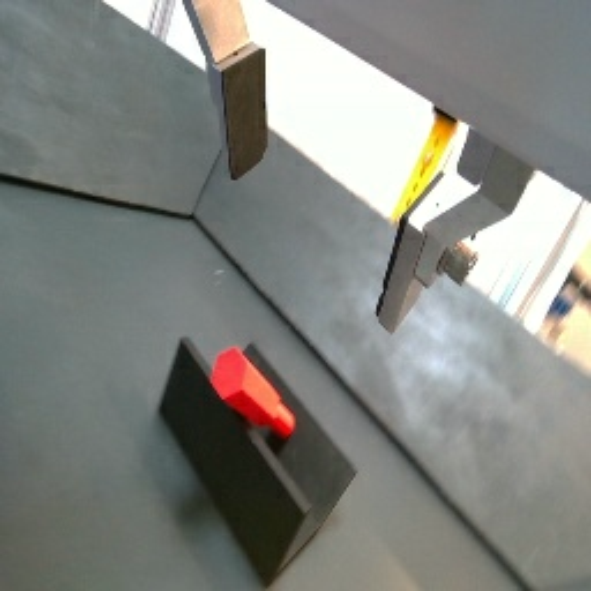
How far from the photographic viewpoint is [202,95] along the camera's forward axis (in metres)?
0.607

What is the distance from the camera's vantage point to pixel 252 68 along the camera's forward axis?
0.459 ft

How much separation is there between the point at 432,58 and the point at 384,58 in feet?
0.035

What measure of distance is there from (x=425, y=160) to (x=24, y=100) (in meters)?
0.521

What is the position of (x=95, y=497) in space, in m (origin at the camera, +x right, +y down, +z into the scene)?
(-0.104, 0.081, 0.193)

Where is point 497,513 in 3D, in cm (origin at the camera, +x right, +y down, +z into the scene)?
(20.8, 16.1, 35.6)

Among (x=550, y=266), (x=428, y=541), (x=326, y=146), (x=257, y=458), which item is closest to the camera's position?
(x=257, y=458)

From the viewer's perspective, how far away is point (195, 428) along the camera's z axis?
23.9 centimetres

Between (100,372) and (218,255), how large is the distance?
0.954 feet

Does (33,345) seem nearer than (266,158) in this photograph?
Yes

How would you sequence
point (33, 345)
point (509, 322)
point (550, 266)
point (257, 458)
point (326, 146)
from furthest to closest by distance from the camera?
point (326, 146)
point (550, 266)
point (509, 322)
point (33, 345)
point (257, 458)

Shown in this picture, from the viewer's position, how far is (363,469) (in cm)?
33.9

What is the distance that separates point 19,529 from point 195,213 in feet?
1.481

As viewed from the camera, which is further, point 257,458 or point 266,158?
point 266,158

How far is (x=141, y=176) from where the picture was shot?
0.500 metres

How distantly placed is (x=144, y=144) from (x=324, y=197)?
0.270 meters

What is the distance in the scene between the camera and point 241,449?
21.6cm

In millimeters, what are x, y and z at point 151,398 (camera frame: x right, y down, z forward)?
(-101, 55, 266)

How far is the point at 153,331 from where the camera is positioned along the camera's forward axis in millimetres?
325

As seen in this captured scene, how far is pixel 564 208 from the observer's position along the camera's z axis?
0.474 m

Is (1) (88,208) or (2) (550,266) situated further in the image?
(2) (550,266)

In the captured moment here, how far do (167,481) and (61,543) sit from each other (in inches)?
2.46

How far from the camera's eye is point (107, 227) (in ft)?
1.374
